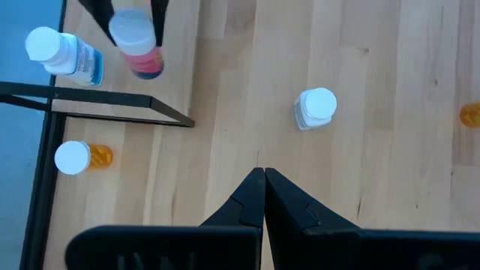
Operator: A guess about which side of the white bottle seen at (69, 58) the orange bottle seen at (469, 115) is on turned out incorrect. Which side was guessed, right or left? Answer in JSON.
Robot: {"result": "left"}
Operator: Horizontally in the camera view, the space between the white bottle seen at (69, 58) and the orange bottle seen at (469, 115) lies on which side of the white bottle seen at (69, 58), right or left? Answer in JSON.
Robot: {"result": "right"}
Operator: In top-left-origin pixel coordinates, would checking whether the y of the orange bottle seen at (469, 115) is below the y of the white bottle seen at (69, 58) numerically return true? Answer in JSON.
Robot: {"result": "no"}
